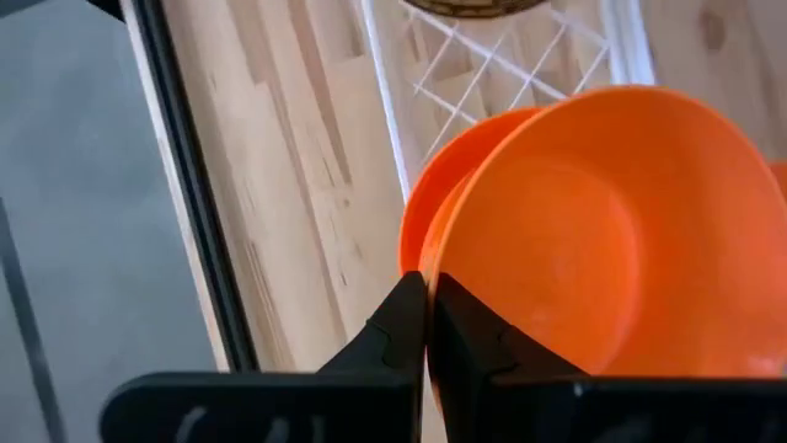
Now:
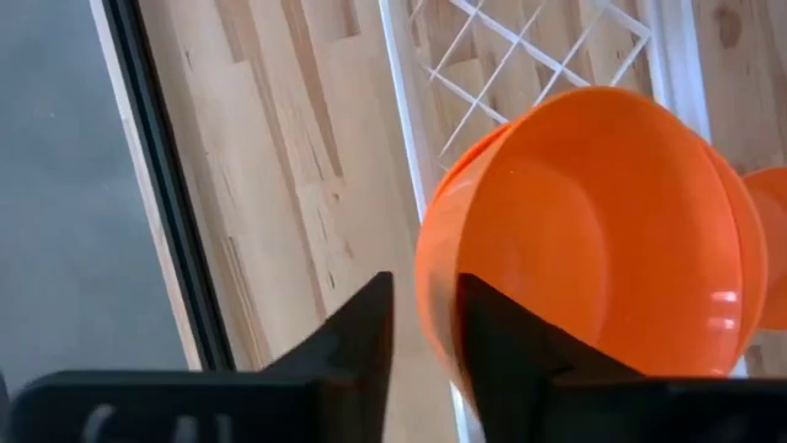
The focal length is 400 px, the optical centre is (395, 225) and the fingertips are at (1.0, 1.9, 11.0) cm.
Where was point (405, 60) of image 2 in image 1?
[393, 78]
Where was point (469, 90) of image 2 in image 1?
[450, 101]
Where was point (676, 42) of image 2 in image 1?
[632, 51]
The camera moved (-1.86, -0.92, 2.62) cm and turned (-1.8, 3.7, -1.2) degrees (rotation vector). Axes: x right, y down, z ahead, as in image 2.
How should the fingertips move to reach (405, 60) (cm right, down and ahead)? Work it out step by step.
Same point in image 1: (393, 78)
Lens distortion: small
With the camera's turn undone = (393, 78) rotated by (1.8, -3.7, 1.2) degrees = (370, 63)
Shift in x = 370 - 405 = -35 px
Pixels from centre = 370 - 395 = -25 px
Depth = (focal length × move right - pixels from centre × move ahead) / shift = (400 × (-1.86) - (-25) × 2.62) / (-35) = (-744 - (-65.5)) / (-35) = -678.5 / (-35) = 19.4 cm
Right of the camera = (x - centre x) × depth / focal length = (405 - 395) × 19.4 / 400 = 0.5 cm
Down from the camera = (y - centre y) × depth / focal length = (60 - 225) × 19.4 / 400 = -8.0 cm
From the fingertips = (right, down, depth) - fingertips = (0.5, -8.0, 19.4) - (1.0, 1.9, 11.0) = (-0.5, -9.9, 8.4) cm
Between the fingers? no
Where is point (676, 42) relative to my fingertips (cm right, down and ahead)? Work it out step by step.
Same point in image 1: (632, 51)
Lens distortion: small
With the camera's turn undone = (632, 51) rotated by (1.8, -3.7, 1.2) degrees = (605, 47)
Shift in x = 605 - 676 = -71 px
Pixels from centre = 605 - 395 = 210 px
Depth = (focal length × move right - pixels from centre × move ahead) / shift = (400 × (-1.86) - 210 × 2.62) / (-71) = (-744 - 550.2) / (-71) = -1294.2 / (-71) = 18.2 cm
Right of the camera ≈ 13.0 cm
Down from the camera ≈ -8.4 cm
From the fingertips = (right, down, depth) - fingertips = (13.0, -8.4, 18.2) - (1.0, 1.9, 11.0) = (12.0, -10.3, 7.2) cm
Between the fingers? no
